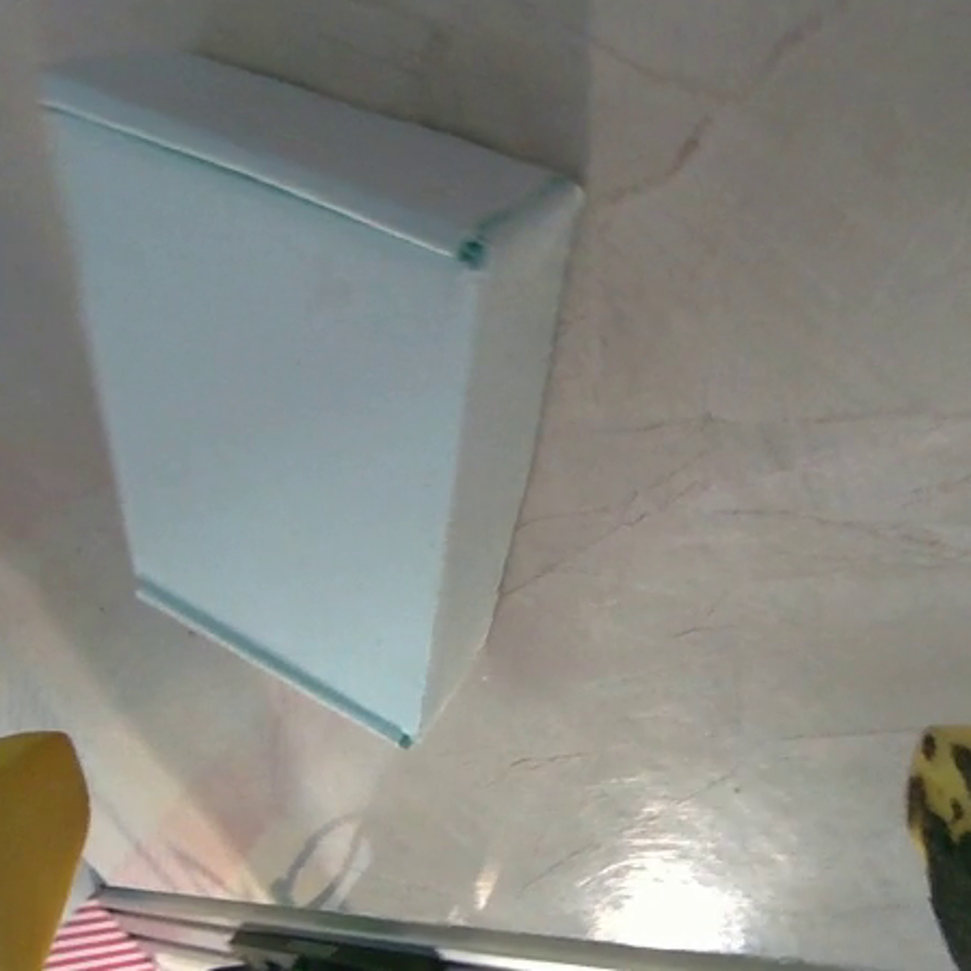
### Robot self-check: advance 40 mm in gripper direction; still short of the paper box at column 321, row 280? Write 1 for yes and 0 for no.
1

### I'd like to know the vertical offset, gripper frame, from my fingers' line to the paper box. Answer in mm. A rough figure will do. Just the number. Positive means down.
-32

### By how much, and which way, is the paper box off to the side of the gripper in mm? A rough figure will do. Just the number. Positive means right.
-32

